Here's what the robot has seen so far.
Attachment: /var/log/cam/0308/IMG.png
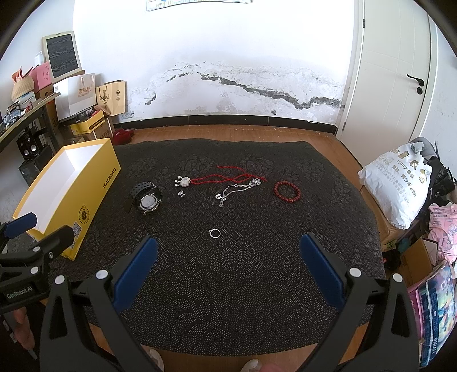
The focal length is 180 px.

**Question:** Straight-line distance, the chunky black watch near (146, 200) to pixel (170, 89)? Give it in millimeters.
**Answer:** roughly 1487 mm

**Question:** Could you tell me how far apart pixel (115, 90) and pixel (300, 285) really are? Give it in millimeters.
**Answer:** roughly 1889 mm

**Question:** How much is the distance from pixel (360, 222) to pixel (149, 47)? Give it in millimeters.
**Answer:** roughly 1865 mm

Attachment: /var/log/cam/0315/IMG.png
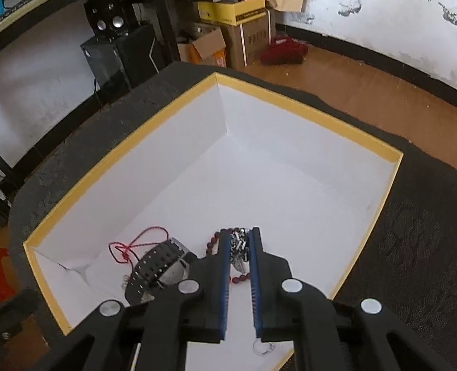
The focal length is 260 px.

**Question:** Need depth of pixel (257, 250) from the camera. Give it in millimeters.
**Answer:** roughly 106 mm

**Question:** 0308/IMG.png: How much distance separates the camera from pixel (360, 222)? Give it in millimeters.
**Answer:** roughly 333 mm

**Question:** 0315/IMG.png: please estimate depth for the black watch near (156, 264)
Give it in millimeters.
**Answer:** roughly 219 mm

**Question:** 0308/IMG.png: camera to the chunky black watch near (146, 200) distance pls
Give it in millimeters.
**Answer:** roughly 339 mm

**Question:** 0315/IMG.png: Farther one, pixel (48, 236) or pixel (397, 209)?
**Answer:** pixel (397, 209)

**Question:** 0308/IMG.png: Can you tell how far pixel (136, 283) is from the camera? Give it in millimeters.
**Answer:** roughly 76 mm

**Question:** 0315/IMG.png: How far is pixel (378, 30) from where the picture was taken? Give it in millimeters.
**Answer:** roughly 1028 mm

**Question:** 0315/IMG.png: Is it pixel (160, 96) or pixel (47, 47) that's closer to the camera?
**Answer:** pixel (160, 96)

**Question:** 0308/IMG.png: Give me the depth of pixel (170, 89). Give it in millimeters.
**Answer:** roughly 1407 mm

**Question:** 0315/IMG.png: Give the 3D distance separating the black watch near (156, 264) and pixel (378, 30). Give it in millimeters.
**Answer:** roughly 1523 mm

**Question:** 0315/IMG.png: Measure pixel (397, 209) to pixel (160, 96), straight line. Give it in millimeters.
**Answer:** roughly 462 mm

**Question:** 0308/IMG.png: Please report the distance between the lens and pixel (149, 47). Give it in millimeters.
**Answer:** roughly 1074 mm

